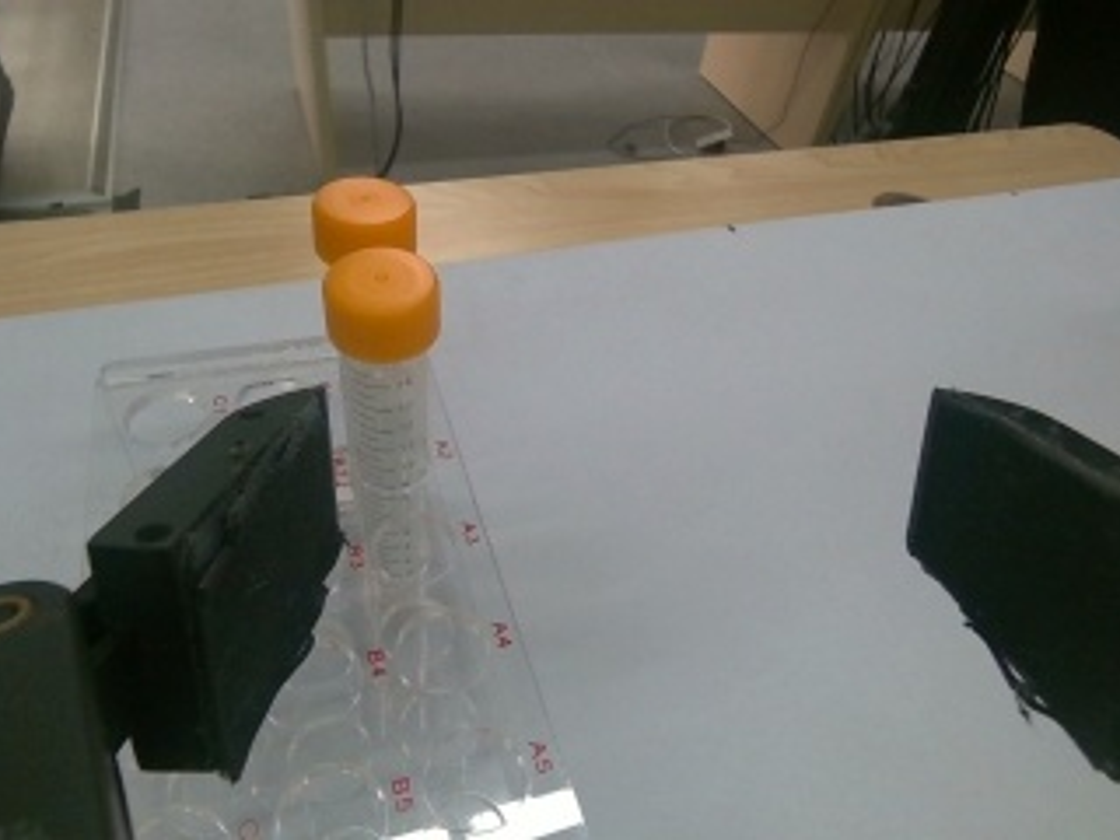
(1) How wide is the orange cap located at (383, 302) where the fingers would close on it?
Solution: It measures about 2.0 centimeters.
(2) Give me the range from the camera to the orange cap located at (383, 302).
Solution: The camera is 13.3 centimeters from the orange cap located at (383, 302).
